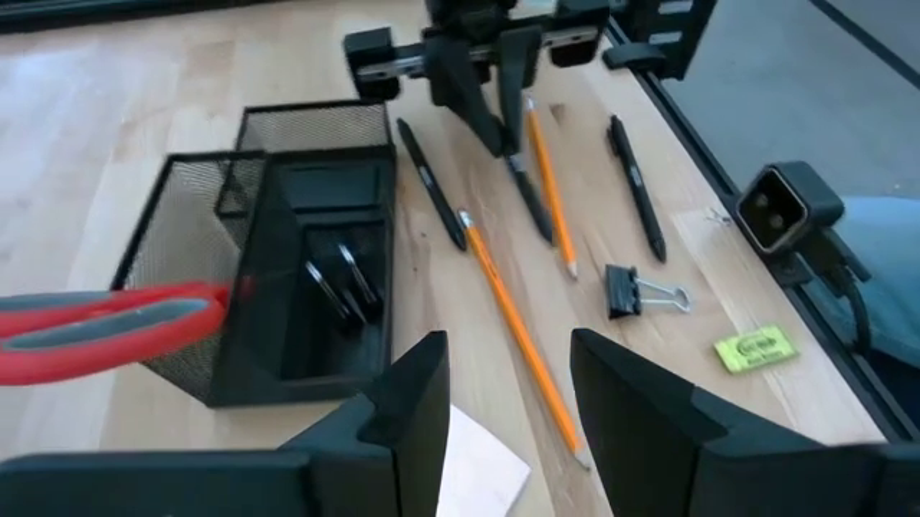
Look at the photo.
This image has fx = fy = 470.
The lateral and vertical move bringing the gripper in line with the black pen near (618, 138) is 11.2 cm right and 2.3 cm up.
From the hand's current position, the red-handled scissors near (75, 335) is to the left.
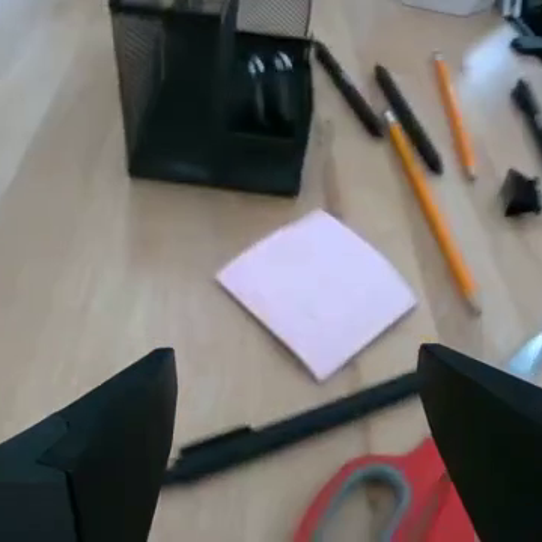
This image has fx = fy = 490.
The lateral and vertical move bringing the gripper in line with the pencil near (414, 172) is 9.5 cm right and 1.1 cm up.
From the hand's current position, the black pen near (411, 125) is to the right.
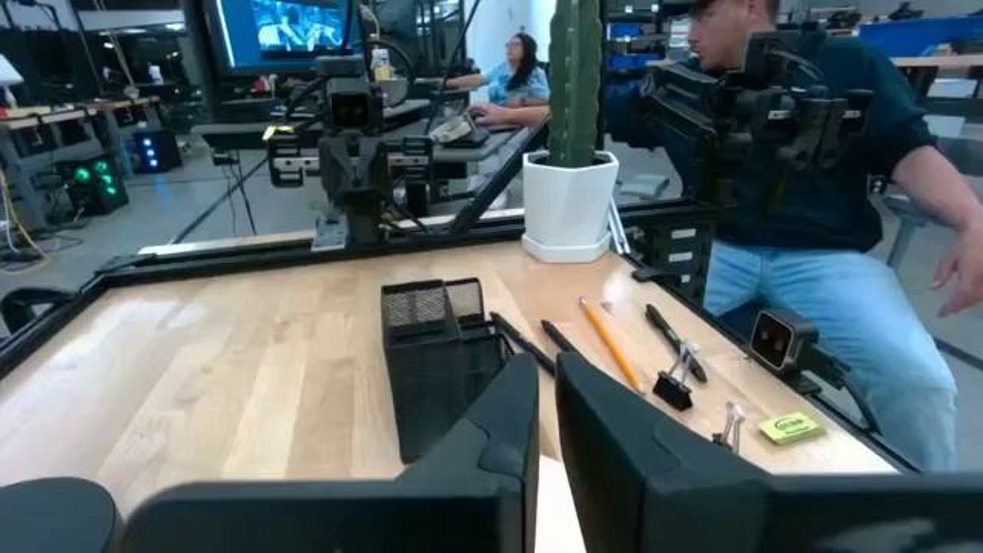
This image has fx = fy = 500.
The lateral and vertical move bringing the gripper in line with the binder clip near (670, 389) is 13.4 cm right and 17.0 cm down.
